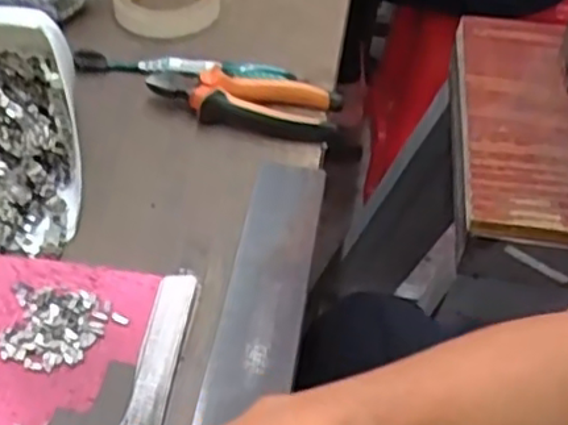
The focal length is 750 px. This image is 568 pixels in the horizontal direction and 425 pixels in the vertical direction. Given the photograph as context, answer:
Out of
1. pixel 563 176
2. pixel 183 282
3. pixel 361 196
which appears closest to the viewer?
pixel 183 282

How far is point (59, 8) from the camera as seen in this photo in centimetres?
65.4

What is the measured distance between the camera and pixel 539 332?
0.375 metres

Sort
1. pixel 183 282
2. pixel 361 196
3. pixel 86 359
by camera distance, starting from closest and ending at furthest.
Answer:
pixel 86 359 → pixel 183 282 → pixel 361 196

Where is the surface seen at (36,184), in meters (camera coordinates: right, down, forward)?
(-0.167, -0.019, 0.500)

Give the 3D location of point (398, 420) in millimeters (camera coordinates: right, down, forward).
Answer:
(50, 91, 331)

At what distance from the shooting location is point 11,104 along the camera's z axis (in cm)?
52.0

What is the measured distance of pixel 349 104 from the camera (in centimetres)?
152.6

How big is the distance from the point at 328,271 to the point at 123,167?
61.0 cm

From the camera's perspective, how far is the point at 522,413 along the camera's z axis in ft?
1.131

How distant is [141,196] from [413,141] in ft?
1.475

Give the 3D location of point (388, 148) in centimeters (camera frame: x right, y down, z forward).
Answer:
(20.3, -12.6, 147.2)

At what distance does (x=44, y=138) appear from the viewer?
0.509 m

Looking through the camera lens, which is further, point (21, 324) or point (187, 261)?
point (187, 261)

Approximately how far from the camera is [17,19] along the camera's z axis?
0.522 m

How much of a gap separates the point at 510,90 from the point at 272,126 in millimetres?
260

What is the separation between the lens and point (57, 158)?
51.9 cm

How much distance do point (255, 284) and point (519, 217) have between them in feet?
0.765

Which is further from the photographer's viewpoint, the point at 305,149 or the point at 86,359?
the point at 305,149

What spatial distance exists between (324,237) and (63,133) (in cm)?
95.4

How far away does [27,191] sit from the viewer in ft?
1.625

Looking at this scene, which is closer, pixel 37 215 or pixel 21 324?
pixel 21 324

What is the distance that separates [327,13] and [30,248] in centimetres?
37.9
